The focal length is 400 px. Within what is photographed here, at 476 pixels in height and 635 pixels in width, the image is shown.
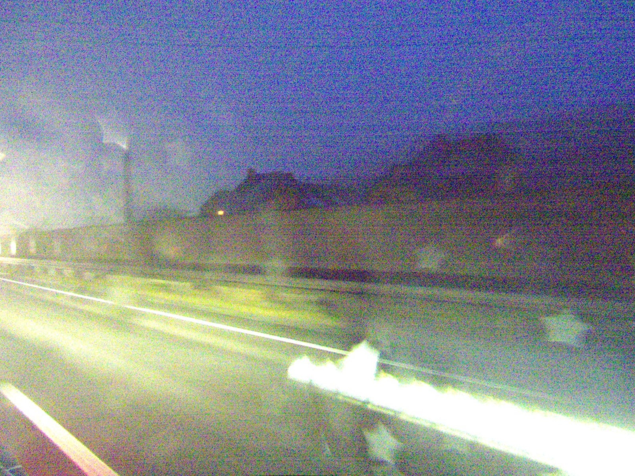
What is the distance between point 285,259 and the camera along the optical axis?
894 centimetres

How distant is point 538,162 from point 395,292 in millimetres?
2731

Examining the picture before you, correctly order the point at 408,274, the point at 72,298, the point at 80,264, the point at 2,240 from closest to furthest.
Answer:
the point at 408,274 → the point at 72,298 → the point at 80,264 → the point at 2,240

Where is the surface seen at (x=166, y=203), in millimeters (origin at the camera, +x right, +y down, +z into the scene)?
(-25772, -5722, 66263)

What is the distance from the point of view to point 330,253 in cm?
818

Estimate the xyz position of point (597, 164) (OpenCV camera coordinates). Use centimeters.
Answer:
(368, -95, 543)

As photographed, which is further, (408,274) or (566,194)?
(408,274)

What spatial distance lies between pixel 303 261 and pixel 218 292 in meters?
2.84

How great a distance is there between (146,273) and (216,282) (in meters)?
3.19

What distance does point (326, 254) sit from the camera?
324 inches

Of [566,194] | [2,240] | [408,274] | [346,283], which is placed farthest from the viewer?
[2,240]

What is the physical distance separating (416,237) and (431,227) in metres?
0.31

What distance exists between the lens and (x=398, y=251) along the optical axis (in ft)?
23.8

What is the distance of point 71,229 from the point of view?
17109mm

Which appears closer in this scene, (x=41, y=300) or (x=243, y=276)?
(x=243, y=276)

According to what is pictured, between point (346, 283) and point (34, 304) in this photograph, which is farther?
point (34, 304)

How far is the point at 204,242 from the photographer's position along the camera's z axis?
1085 cm

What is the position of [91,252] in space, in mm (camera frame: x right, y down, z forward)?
(-9310, 575, 15852)

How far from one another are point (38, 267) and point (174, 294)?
11494mm

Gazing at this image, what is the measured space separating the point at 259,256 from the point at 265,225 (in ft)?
2.47

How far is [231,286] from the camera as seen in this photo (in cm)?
867

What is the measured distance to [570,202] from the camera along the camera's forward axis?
18.6ft

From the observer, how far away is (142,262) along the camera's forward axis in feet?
42.9
